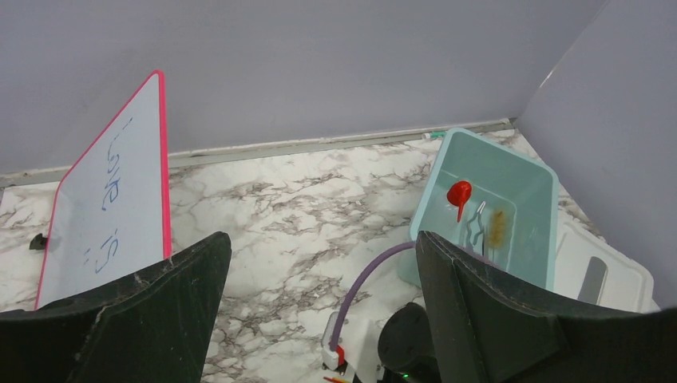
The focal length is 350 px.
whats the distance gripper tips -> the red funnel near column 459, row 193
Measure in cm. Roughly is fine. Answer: About 45 centimetres
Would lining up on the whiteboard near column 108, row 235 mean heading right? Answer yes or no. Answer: No
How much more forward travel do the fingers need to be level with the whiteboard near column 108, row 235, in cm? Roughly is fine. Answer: About 14 centimetres
